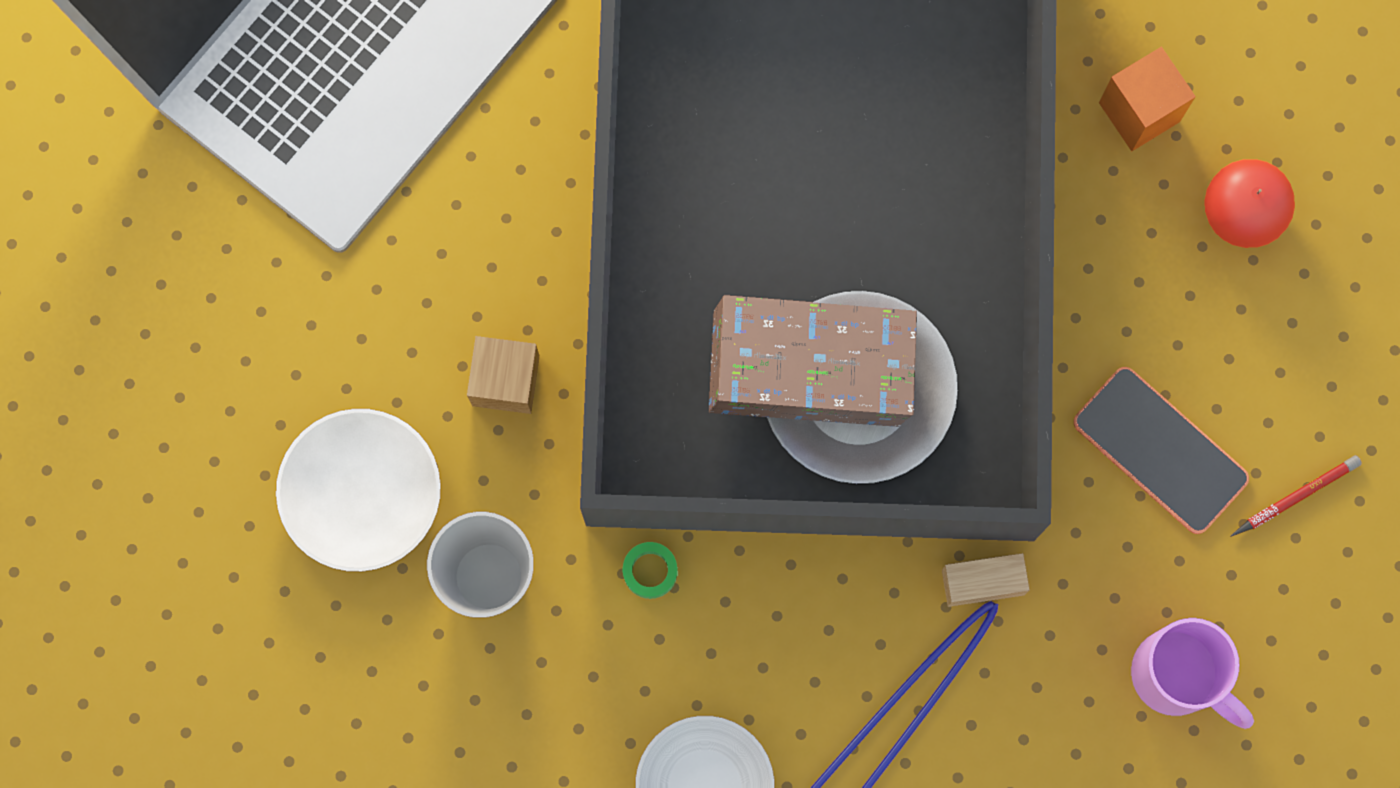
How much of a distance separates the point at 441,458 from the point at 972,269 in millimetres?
509

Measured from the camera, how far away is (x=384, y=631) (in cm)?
239.6

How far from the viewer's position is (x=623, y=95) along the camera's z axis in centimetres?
248.1

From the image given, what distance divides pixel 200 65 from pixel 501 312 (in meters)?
0.361

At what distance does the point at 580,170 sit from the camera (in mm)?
2472

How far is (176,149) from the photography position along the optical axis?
2476mm

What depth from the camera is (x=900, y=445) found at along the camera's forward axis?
2.411 meters

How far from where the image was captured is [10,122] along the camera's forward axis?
2.481m

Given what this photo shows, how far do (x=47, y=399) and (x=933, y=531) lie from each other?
0.804 m

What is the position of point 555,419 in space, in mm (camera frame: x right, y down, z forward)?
(-130, 23, 2430)

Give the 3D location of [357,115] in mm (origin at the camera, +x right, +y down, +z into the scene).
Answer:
(-313, -255, 2469)

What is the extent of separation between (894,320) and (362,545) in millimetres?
512

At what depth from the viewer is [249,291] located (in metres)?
2.452

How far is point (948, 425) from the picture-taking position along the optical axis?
7.879 ft
